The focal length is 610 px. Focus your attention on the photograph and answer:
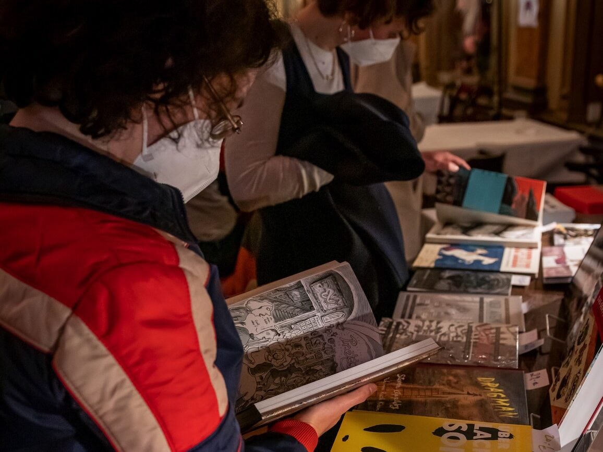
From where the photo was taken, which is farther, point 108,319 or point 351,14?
point 351,14

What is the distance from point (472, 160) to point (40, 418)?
2584 millimetres

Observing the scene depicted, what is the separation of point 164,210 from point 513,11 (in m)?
6.78

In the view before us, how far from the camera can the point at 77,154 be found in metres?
0.64

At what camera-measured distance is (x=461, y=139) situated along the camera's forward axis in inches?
151

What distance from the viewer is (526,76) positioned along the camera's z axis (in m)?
6.34

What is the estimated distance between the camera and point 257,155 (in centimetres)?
139

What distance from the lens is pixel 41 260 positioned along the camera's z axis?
1.90 ft

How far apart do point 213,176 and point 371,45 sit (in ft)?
2.77

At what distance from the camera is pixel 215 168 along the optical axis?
0.88 metres

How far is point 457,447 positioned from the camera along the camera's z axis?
0.88 meters

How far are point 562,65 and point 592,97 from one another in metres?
0.56

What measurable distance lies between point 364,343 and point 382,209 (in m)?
0.59

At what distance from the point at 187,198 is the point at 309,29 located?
0.75 metres

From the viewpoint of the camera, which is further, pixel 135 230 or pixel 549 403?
pixel 549 403

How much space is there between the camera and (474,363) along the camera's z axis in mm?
1122

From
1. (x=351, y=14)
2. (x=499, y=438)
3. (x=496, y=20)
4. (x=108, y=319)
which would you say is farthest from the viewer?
(x=496, y=20)

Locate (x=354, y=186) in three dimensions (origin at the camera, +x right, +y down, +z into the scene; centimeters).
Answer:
(12, -9, 144)

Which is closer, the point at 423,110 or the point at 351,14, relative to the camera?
the point at 351,14

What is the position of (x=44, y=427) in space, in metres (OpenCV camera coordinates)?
(-0.26, 0.20, 0.62)

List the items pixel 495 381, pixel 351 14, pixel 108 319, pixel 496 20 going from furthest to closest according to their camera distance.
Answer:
pixel 496 20, pixel 351 14, pixel 495 381, pixel 108 319

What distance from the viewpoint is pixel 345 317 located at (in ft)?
3.28

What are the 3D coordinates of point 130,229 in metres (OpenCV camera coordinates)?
(-0.17, 0.00, 0.62)
